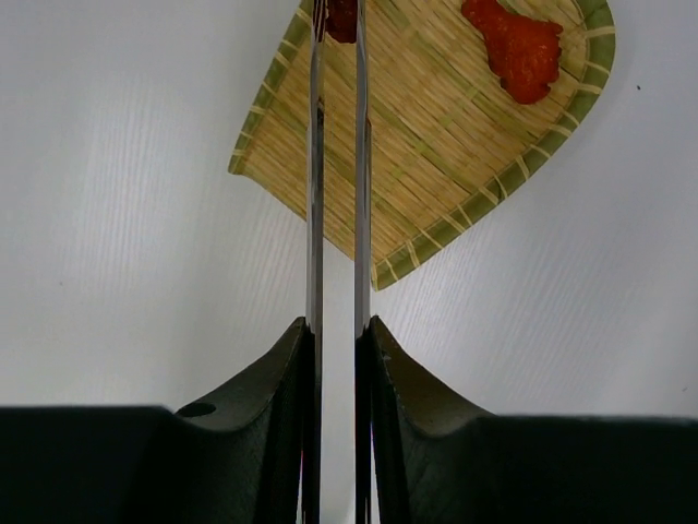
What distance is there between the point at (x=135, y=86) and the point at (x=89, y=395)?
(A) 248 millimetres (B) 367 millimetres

(A)

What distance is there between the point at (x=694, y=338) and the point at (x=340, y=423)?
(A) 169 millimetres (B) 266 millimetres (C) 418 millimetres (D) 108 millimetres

(B)

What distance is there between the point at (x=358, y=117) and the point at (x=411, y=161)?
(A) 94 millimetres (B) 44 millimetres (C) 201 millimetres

(B)

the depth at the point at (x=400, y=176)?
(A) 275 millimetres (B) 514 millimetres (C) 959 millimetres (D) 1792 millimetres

(A)

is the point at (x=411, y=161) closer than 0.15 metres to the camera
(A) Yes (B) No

(B)

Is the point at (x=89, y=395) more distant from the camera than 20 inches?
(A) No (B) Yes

(A)

